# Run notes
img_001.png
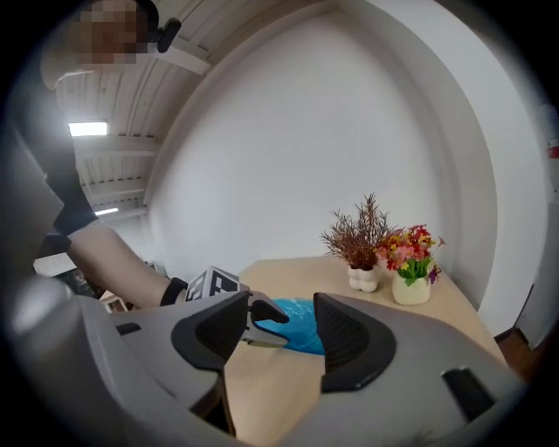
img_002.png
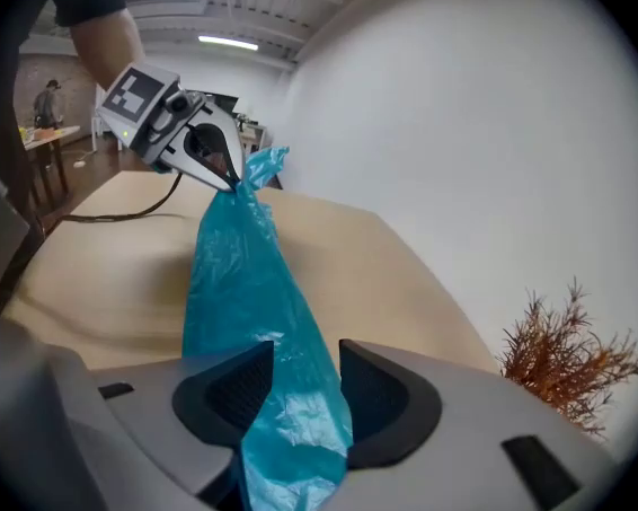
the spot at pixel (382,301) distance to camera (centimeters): 33.3
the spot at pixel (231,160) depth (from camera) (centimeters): 16.2
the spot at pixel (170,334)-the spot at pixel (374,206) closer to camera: spot at pixel (170,334)
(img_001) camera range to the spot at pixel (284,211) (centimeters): 86.2
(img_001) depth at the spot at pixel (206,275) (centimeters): 16.5
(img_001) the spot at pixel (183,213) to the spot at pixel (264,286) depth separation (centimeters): 103.4
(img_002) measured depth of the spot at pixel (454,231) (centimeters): 50.8
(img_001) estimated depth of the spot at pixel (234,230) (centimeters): 114.3
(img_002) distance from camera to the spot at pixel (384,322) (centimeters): 29.4
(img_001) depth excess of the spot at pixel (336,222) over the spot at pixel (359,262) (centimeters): 35.5
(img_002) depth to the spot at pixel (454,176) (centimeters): 49.9
